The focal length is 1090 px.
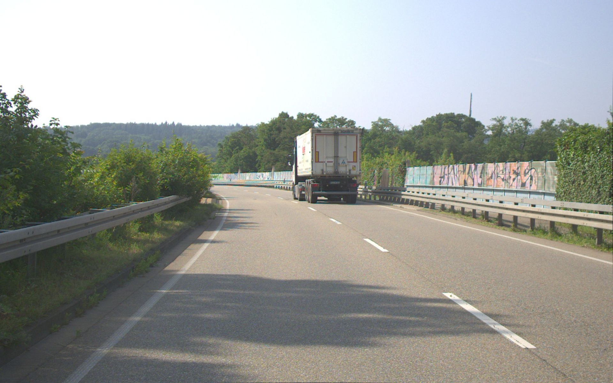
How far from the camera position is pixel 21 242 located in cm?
1113

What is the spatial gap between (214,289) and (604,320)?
5348mm

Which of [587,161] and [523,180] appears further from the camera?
[523,180]

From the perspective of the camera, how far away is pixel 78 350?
376 inches

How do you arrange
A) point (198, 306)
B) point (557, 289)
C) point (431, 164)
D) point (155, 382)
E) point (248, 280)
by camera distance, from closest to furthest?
1. point (155, 382)
2. point (198, 306)
3. point (557, 289)
4. point (248, 280)
5. point (431, 164)

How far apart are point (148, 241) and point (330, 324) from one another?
10185mm

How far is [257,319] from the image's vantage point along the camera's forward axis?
1167 centimetres

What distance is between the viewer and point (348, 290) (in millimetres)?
14722

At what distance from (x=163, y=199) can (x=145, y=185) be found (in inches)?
34.5

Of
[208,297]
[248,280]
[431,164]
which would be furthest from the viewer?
[431,164]

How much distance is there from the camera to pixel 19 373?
8.51 meters

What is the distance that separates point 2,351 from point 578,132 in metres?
31.5

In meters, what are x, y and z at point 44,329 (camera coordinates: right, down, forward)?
(-2.37, 1.28, 9.97)

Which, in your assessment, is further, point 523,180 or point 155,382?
point 523,180

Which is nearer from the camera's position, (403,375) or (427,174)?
(403,375)

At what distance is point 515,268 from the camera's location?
18413mm

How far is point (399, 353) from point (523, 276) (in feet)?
25.5

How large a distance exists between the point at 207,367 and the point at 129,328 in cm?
219

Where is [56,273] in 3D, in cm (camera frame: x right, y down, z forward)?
(-313, 108, 1386)

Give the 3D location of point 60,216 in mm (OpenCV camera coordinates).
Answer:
(-3274, 390, 14706)

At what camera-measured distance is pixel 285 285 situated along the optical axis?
50.3 feet

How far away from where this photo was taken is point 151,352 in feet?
31.3

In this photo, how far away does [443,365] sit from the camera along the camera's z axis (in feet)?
29.3
